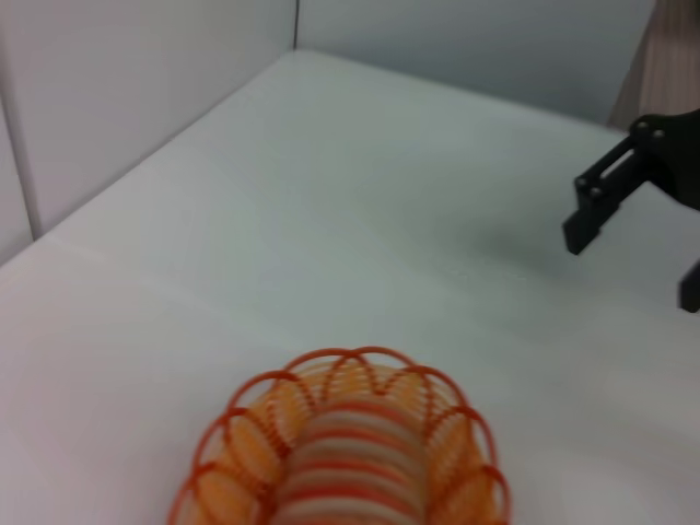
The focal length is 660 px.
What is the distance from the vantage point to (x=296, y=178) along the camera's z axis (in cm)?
53.0

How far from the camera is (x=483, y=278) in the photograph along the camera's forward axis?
46.1 centimetres

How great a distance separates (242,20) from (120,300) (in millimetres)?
310

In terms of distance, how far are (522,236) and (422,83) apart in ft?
0.846

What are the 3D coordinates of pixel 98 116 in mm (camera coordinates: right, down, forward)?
(-165, -102, 456)

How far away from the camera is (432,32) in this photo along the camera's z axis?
677 millimetres

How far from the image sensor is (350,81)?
67.9cm

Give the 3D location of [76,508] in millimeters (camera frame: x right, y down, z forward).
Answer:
(-119, 108, 301)

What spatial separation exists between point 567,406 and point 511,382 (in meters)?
0.033

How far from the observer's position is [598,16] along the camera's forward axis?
0.627 m

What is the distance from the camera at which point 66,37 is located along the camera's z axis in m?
0.400

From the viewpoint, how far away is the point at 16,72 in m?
0.374

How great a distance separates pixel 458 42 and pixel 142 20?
0.337m

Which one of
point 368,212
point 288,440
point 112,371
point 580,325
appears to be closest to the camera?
point 288,440

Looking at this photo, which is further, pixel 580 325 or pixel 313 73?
pixel 313 73

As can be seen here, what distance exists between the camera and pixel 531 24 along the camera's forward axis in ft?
2.121

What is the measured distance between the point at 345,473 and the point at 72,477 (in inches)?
5.21

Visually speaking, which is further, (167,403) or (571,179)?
(571,179)

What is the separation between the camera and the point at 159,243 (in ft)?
1.477

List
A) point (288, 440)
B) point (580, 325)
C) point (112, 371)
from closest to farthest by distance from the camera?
point (288, 440), point (112, 371), point (580, 325)

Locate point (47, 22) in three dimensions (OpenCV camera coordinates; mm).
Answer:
(-168, -139, 382)

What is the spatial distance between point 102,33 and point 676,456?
1.388 feet
